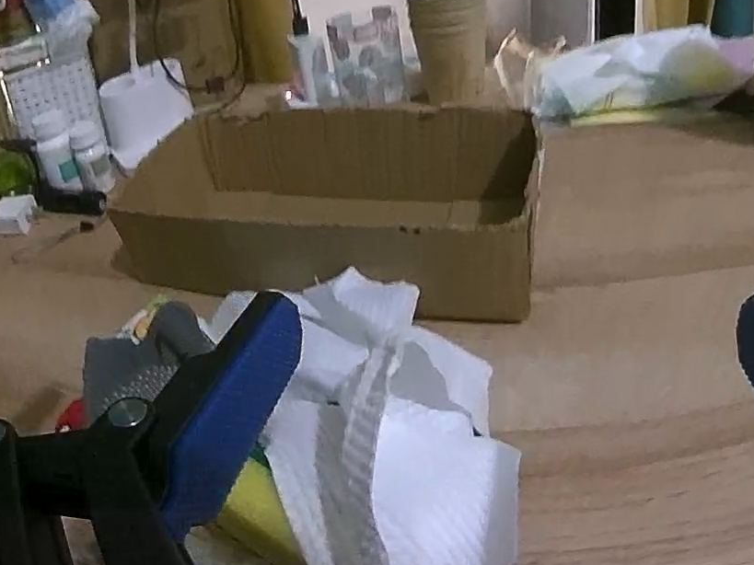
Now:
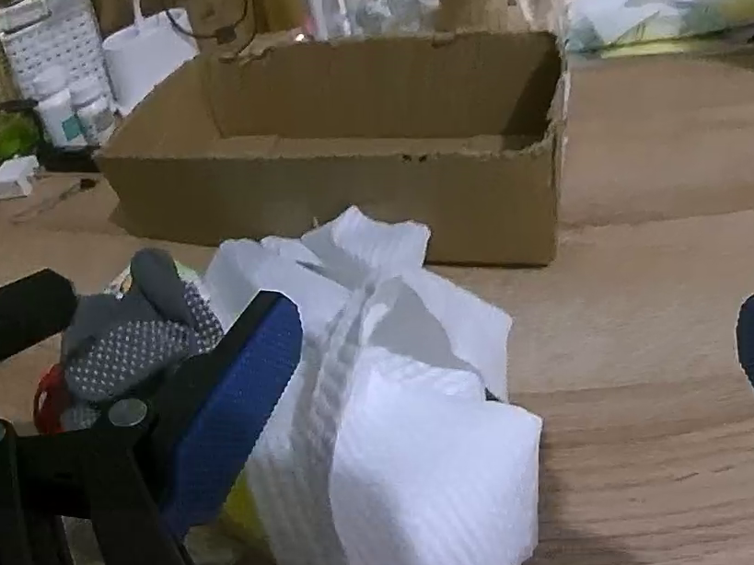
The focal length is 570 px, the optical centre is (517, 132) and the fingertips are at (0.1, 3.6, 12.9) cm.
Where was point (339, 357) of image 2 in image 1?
[367, 402]
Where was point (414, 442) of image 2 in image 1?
[419, 469]
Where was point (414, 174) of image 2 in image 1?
[408, 243]
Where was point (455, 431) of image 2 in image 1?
[451, 460]
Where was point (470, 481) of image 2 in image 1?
[467, 501]
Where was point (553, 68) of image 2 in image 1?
[529, 145]
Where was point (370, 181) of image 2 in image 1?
[367, 247]
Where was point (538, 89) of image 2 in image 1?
[514, 160]
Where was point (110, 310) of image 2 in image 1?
[130, 354]
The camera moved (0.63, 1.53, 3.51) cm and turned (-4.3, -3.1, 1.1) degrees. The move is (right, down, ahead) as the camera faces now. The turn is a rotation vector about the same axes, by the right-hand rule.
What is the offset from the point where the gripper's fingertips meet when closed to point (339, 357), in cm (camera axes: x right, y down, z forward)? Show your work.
Same point in image 1: (367, 402)
Lens distortion: significant, but it mostly cancels in the depth
Without the rotation = (367, 402) rotated by (4.3, 3.1, -1.1) degrees = (408, 351)
Shift in x = 408 − 339 = 69 px
Pixels from centre = 408 − 517 = -109 px
Depth = (focal length × move right − pixels from centre × move ahead) ÷ shift = (570 × 0.63 − (-109) × 3.51) ÷ 69 = (359.1 − (-382.59)) ÷ 69 = 741.69 ÷ 69 = 10.7 cm
Right of the camera ≈ -3.7 cm
Down from the camera ≈ 4.7 cm
Offset = (right, down, depth) − fingertips = (-3.7, 4.7, 10.7) − (0.1, 3.6, 12.9) = (-3.8, 1.1, -2.2) cm
Between the fingers? maybe
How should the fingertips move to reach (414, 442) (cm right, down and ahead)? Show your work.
Same point in image 1: (419, 469)
Lens distortion: significant, but it mostly cancels in the depth
Without the rotation = (419, 469) rotated by (4.3, 3.1, -1.1) degrees = (460, 413)
Shift in x = 460 − 414 = 46 px
Pixels from centre = 460 − 517 = -57 px
Depth = (focal length × move right − pixels from centre × move ahead) ÷ shift = (570 × 0.63 − (-57) × 3.51) ÷ 46 = (359.1 − (-200.07)) ÷ 46 = 559.17 ÷ 46 = 12.2 cm
Right of the camera ≈ -2.5 cm
Down from the camera ≈ 7.5 cm
Offset = (right, down, depth) − fingertips = (-2.5, 7.5, 12.2) − (0.1, 3.6, 12.9) = (-2.6, 3.9, -0.7) cm
Between the fingers? no
